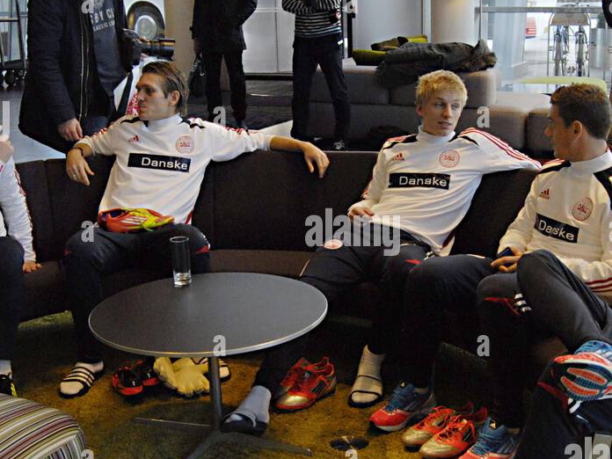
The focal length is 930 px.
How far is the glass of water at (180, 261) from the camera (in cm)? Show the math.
Endpoints: (178, 236), (182, 287)
Physical size ≈ 16.9 cm
Size in pixels = √((182 - 178)² + (287 - 236)²) = 51 px
Distance = focal length × physical size / size in pixels = 930 × 16.9 / 51 = 308.2 cm
